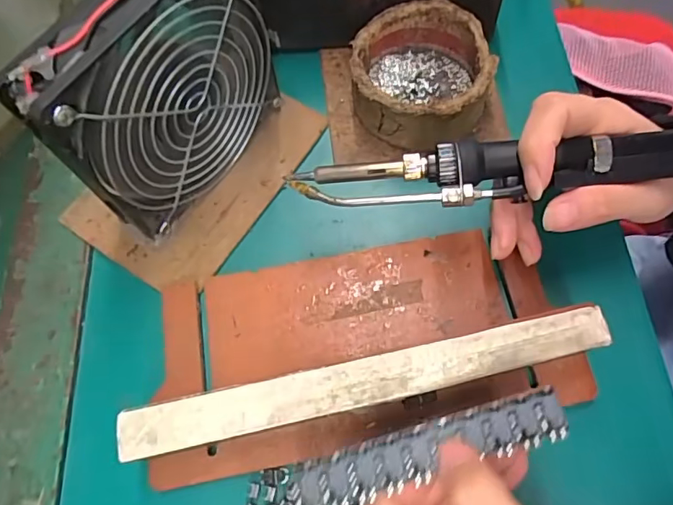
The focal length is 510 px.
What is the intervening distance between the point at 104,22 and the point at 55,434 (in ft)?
0.642

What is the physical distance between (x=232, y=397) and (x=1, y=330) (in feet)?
0.489

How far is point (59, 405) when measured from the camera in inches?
10.54

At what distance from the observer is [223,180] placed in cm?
30.8

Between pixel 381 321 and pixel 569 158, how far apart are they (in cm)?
12.1

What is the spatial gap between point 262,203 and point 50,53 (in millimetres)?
133

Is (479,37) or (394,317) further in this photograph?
(479,37)

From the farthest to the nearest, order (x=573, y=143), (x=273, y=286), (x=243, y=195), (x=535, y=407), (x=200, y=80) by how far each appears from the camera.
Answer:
(x=243, y=195) > (x=273, y=286) > (x=200, y=80) > (x=573, y=143) > (x=535, y=407)

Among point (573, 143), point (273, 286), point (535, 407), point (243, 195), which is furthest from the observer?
point (243, 195)

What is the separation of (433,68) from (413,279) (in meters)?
0.150

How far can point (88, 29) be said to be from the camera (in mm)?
199

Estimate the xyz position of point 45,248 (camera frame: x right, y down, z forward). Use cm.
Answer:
(-16.6, -0.2, 30.1)

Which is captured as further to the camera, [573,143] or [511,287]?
[511,287]

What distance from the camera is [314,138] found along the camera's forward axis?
32.0 centimetres

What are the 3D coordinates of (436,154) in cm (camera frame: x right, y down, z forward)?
(4.6, -4.5, 23.2)

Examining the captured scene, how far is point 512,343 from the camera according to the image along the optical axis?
0.739 feet

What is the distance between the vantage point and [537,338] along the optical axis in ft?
0.739

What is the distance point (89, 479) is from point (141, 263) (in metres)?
0.111

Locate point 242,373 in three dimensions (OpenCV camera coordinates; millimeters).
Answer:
(-47, 61, 263)

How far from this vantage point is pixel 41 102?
188 mm

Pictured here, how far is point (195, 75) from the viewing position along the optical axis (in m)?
0.243

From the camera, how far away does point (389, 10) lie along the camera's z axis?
0.997ft
